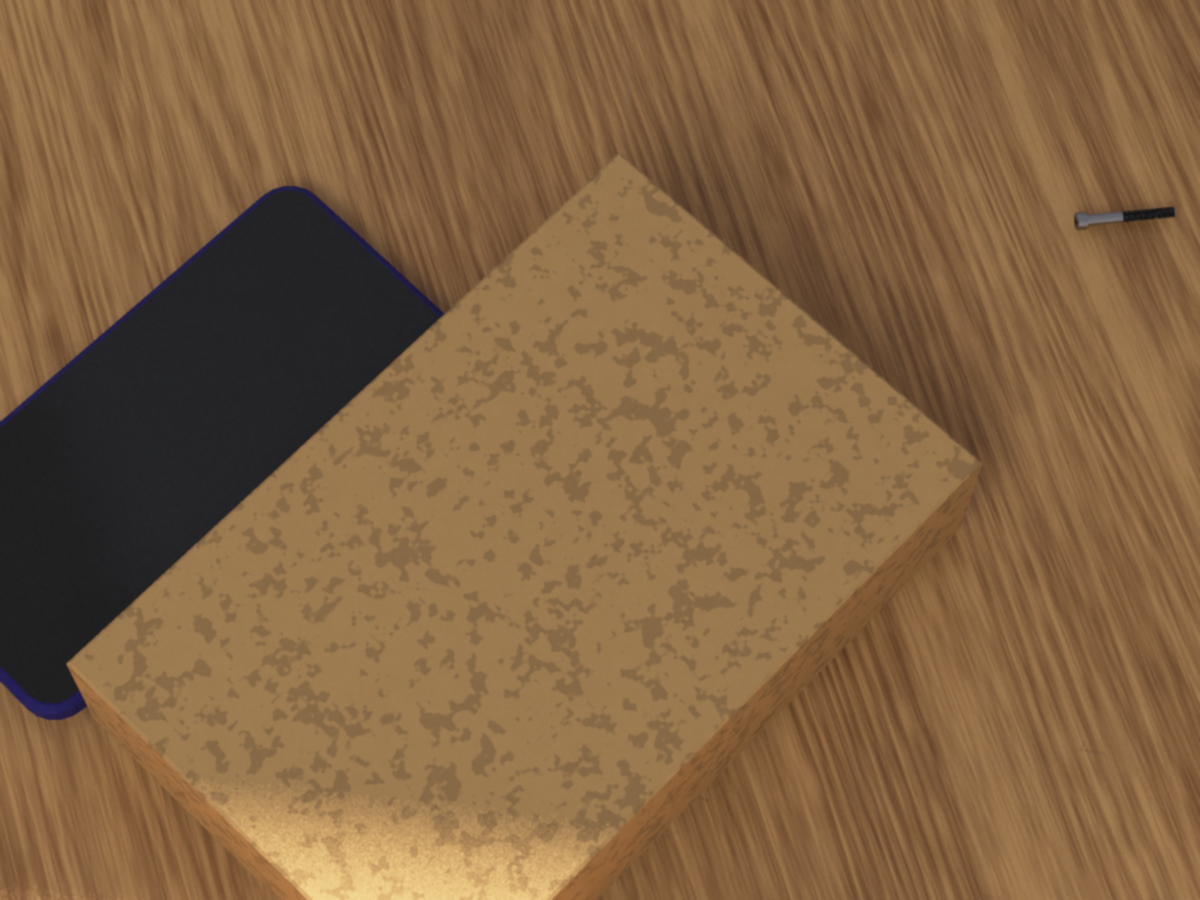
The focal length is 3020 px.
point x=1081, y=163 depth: 30.7in.
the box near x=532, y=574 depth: 27.1in.
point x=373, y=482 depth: 27.5in.
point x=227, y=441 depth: 29.2in.
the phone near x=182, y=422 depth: 29.2in.
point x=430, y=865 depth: 26.1in.
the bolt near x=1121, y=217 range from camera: 30.4in.
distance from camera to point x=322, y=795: 26.4in.
